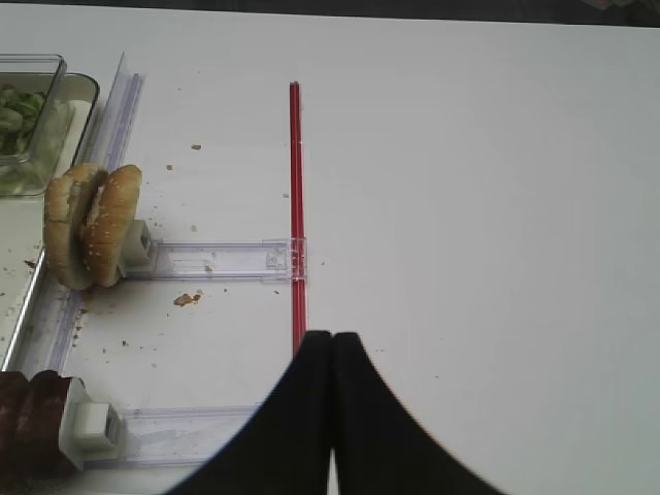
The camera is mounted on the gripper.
- Of the surface at (139, 310) and the surface at (124, 57), which one is farther from the camera? Answer in a sentence.
- The surface at (124, 57) is further away.
- From this vantage point, how far off is the surface at (515, 212) in cm? Answer in a sentence.
- That's 45.4 cm.
- How far is the surface at (312, 43) from me, looking through this camera in cm? Tell me briefly.
- Maybe 58.5 cm.
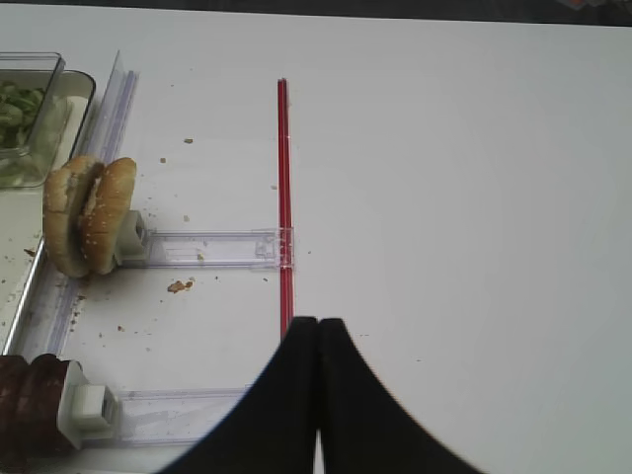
- Of the surface at (118, 67) and the surface at (62, 371), which one is farther from the camera? Answer in a sentence.
- The surface at (118, 67) is further away.
- From this vantage point, how far off is the surface at (414, 68) in cm? Answer in a sentence.
- That's 57.3 cm.
- How far is the surface at (448, 254) from me, looking through this camera in cm? Tell me briefly.
- Maybe 41.4 cm.
